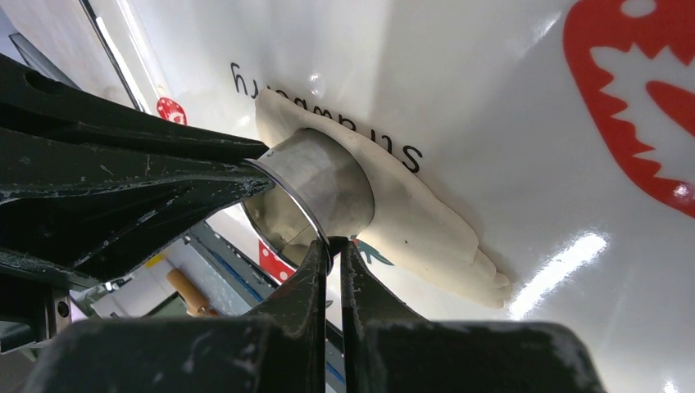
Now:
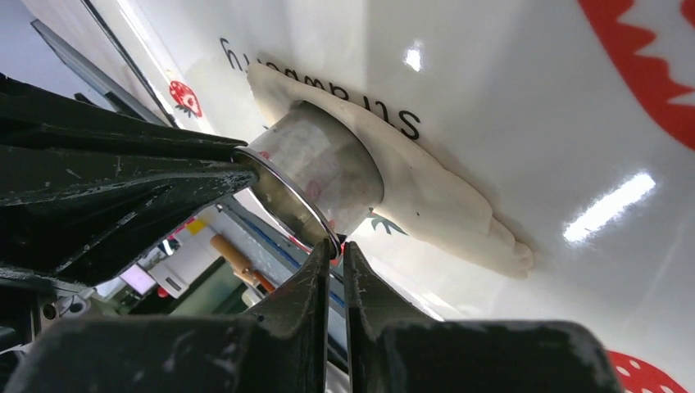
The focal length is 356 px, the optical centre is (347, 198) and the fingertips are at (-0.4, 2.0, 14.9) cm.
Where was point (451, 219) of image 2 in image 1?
[438, 248]
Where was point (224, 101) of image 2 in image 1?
[218, 122]
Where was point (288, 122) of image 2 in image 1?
[294, 142]
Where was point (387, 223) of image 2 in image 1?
[369, 253]
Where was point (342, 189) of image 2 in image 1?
[337, 208]
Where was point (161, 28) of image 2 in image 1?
[161, 49]
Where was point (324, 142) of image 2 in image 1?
[327, 164]
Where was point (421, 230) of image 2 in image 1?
[407, 258]
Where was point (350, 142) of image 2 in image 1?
[350, 166]
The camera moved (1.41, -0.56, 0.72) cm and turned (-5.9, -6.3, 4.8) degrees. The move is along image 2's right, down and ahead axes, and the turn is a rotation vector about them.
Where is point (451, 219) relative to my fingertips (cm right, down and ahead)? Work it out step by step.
Match in image 1: (438, 248)
Lens distortion: small
Without the rotation = (438, 248) rotated by (5.9, 6.3, -4.8) degrees = (483, 202)
Disparity in x = 483 - 451 = 32 px
Pixels from centre = 483 - 347 = 136 px
Depth = (focal length · move right - pixels from centre · move ahead) / disparity = (356 · 1.41 - 136 · 0.72) / 32 = (501.96 - 97.92) / 32 = 404.04 / 32 = 12.6 cm
Right of the camera = (x - centre x) · depth / focal length = (451 - 347) · 12.6 / 356 = 3.7 cm
Down from the camera = (y - centre y) · depth / focal length = (219 - 198) · 12.6 / 356 = 0.7 cm
Offset = (right, down, depth) - fingertips = (3.7, 0.7, 12.6) - (-0.4, 2.0, 14.9) = (4.1, -1.3, -2.3) cm
Is that point where the fingertips would close? no
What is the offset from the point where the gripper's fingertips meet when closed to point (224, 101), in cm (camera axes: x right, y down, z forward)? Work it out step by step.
Match in image 1: (218, 122)
Lens distortion: small
Without the rotation = (218, 122) rotated by (5.9, 6.3, -4.8) degrees = (251, 96)
Disparity in x = 251 - 224 = 27 px
Pixels from centre = 251 - 347 = -96 px
Depth = (focal length · move right - pixels from centre · move ahead) / disparity = (356 · 1.41 - (-96) · 0.72) / 27 = (501.96 - (-69.12)) / 27 = 571.08 / 27 = 21.2 cm
Right of the camera = (x - centre x) · depth / focal length = (224 - 347) · 21.2 / 356 = -7.3 cm
Down from the camera = (y - centre y) · depth / focal length = (101 - 198) · 21.2 / 356 = -5.8 cm
Offset = (right, down, depth) - fingertips = (-7.3, -5.8, 21.2) - (-0.4, 2.0, 14.9) = (-6.9, -7.8, 6.3) cm
Is that point where the fingertips would close? no
